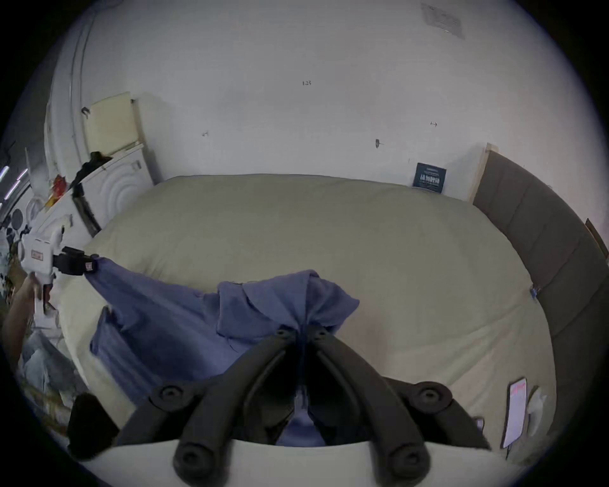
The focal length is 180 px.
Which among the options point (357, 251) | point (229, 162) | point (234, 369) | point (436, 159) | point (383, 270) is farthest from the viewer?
point (229, 162)

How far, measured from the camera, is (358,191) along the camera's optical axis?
0.698 meters

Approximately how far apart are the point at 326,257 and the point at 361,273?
9.1 cm

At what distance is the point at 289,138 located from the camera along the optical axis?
2.679ft

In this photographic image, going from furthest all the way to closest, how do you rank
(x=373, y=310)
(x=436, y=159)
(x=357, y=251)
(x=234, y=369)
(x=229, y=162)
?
(x=229, y=162) > (x=436, y=159) > (x=357, y=251) > (x=373, y=310) > (x=234, y=369)

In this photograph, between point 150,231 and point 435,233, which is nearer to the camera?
point 435,233

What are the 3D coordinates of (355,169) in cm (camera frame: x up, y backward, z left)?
(37.9, -85.1, -26.2)

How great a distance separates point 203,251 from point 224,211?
0.213m

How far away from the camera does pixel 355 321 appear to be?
29.8cm

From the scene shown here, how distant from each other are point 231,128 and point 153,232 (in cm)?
69.5

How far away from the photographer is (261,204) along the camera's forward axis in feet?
2.080

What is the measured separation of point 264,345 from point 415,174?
100.3cm

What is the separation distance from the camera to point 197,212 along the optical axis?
61.7cm

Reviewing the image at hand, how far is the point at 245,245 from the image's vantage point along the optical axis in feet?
1.522

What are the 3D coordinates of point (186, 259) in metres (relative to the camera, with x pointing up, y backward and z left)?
(-0.043, -0.425, 0.324)

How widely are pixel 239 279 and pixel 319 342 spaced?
0.337 metres

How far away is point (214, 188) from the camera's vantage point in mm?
803

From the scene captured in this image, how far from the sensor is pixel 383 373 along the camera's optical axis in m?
0.223

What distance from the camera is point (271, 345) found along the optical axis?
0.251ft

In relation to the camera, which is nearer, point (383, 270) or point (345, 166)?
point (383, 270)

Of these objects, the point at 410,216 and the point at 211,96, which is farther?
the point at 211,96

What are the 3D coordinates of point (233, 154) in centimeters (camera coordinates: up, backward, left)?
(52.7, -93.3, 42.0)

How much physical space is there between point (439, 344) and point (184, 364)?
0.420 meters
